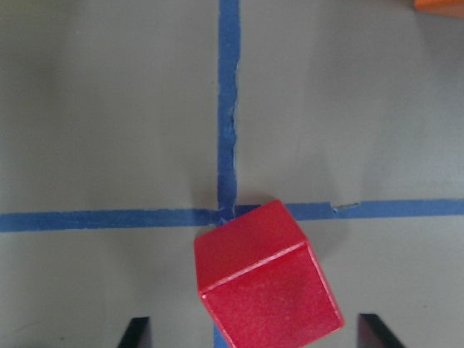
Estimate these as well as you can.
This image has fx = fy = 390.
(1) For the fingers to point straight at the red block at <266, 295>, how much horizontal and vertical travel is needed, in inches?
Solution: 0.2 inches to the right, 0.6 inches up.
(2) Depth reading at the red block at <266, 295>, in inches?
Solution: 6.2 inches.
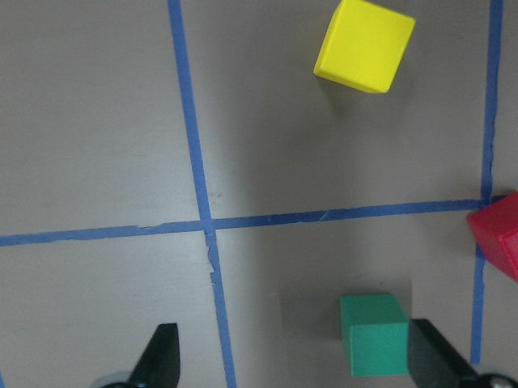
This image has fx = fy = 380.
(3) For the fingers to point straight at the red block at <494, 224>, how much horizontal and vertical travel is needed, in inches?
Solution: 6.7 inches to the right, 0.8 inches up.
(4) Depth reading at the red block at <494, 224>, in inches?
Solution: 11.6 inches.
